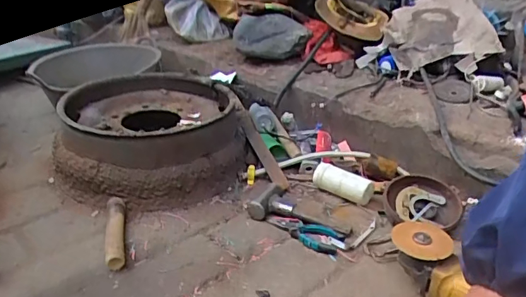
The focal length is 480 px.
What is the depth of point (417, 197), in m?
0.897
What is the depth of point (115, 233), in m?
0.857
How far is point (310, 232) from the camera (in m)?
0.877
